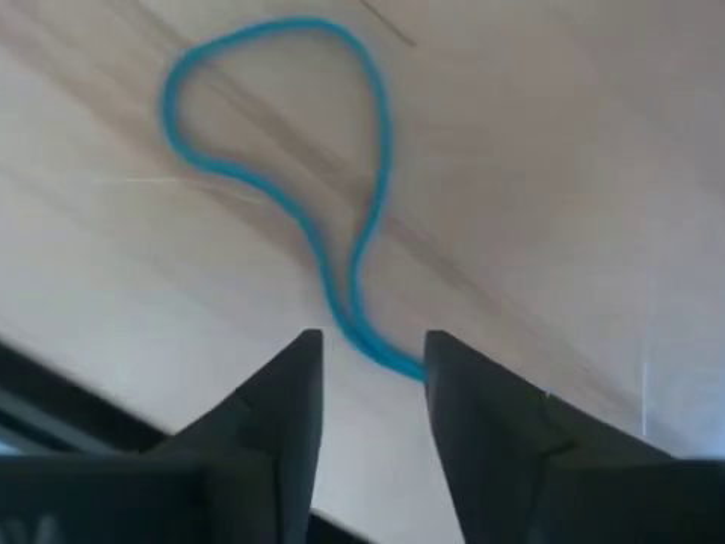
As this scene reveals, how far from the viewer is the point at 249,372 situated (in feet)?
0.427

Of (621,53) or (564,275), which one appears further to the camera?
(564,275)

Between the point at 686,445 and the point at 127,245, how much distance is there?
16.2 centimetres

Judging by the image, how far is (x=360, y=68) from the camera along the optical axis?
9.5 centimetres

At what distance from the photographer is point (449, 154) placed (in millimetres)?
104

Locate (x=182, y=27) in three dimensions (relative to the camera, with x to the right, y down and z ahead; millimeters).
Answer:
(-34, -46, 91)

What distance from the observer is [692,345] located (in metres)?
0.129

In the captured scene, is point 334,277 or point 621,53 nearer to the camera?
point 621,53

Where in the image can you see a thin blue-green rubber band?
(280, 144)

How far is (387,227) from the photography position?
111 mm

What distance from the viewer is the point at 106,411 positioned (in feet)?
0.448

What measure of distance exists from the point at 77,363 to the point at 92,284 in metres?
0.027

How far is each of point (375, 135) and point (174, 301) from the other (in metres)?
0.063

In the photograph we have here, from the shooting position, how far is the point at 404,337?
12.6 cm

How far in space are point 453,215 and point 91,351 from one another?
0.099 meters

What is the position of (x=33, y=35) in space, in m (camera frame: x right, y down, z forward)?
(-0.063, -0.045, 0.090)

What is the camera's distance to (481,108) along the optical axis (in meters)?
0.100

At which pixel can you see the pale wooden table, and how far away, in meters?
(574, 166), 0.106 meters
